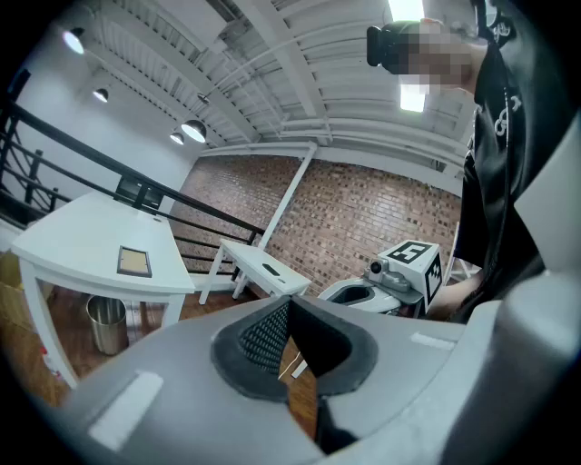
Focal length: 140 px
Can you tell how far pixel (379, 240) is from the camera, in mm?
approx. 1391 millimetres
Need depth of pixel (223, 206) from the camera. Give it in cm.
approx. 286.0 centimetres
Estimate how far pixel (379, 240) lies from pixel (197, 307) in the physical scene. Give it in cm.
approx. 213.4 centimetres
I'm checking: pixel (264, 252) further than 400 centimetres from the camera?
no
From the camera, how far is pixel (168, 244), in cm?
approx. 55.8 centimetres
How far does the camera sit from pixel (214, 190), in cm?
approx. 326.0 centimetres
